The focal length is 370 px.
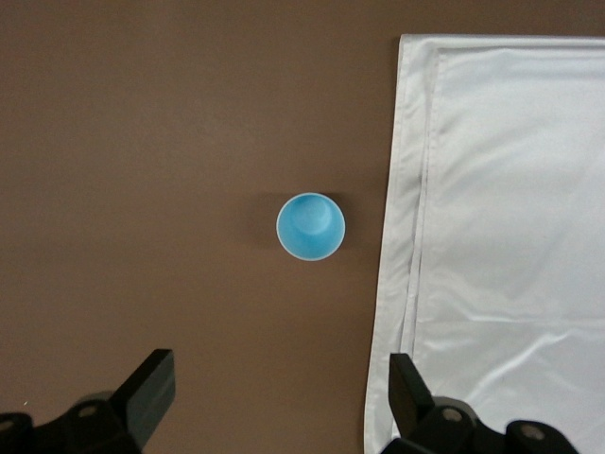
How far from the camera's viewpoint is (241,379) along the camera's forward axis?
1.777ft

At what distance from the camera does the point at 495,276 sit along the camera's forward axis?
0.50 metres

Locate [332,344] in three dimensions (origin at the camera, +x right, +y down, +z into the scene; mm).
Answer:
(39, 163, 527)

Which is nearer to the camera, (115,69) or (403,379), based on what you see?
(403,379)

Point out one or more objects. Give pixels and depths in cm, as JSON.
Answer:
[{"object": "wrinkled white cloth", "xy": [510, 236], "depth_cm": 48.7}, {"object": "blue cup", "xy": [310, 225], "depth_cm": 48.4}]

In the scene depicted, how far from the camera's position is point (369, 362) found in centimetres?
53.0

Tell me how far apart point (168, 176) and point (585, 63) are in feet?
1.77

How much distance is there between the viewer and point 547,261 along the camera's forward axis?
49.2cm

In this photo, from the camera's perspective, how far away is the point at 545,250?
1.605ft

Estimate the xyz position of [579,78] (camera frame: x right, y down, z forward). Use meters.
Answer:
(0.335, -0.186, 0.446)

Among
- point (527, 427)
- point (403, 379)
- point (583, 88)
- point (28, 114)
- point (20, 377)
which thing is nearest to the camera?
point (527, 427)

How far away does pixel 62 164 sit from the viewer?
1.601 feet

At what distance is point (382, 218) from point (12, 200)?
506 millimetres

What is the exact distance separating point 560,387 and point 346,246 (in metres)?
0.38

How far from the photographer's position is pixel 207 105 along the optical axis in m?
0.47

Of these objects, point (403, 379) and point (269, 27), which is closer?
point (403, 379)

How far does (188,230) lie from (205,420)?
0.971 ft

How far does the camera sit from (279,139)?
47.5 centimetres
